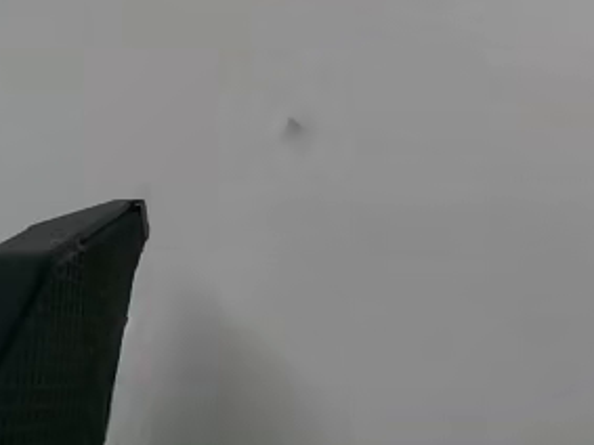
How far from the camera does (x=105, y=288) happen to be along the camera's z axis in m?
0.088

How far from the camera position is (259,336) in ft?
0.379

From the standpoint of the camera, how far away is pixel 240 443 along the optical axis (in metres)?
0.106

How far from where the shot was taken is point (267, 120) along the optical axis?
147mm

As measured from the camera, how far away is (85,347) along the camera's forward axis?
8.2 cm

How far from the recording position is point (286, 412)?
0.356 ft

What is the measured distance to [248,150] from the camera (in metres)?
0.142
